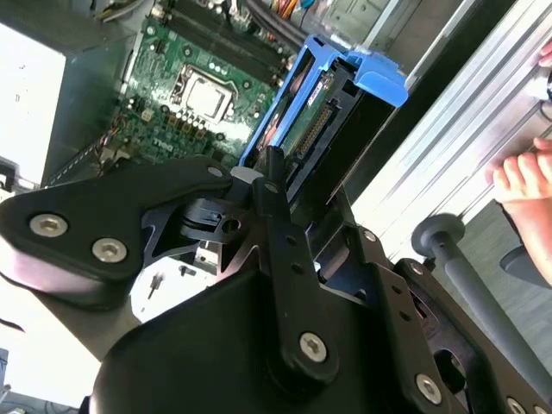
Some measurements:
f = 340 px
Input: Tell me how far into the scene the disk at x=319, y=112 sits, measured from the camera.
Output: The camera is separated from the disk at x=319, y=112 by 13.1 centimetres.
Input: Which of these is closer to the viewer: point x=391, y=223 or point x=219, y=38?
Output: Weighing point x=391, y=223 against point x=219, y=38 for camera distance, the nearer is point x=219, y=38.
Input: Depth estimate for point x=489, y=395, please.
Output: The camera is separated from point x=489, y=395 by 8.0 centimetres.
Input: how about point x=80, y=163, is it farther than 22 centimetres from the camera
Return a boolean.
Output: true
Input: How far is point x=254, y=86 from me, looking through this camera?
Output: In camera coordinates, point x=254, y=86 has a depth of 40.2 centimetres.
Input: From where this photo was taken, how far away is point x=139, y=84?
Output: The depth of point x=139, y=84 is 40.4 centimetres.
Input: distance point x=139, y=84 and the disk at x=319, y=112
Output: The straight-line distance between point x=139, y=84 and the disk at x=319, y=112 is 34.3 centimetres.
